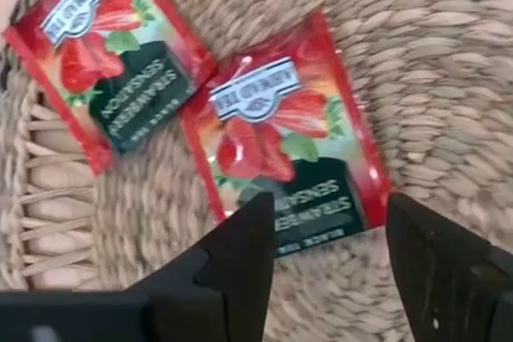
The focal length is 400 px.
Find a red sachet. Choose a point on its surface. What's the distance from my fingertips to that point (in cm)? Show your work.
Where the fingertips would meet: pixel (326, 221), depth ≈ 10.9 cm
Red sachet: pixel (280, 140), depth ≈ 14.5 cm
Ahead = object depth − fingertip depth = 14.5 − 10.9 = 3.6 cm
Right of the fingertips ≈ -1.3 cm
Down from the fingertips ≈ -2.3 cm
Distance = √(ahead² + right² + down²) = √(3.6² + (-1.3)² + (-2.3)²) = 4.5 cm
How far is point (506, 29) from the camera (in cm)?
13.6
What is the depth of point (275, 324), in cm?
15.3
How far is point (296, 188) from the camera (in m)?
0.143
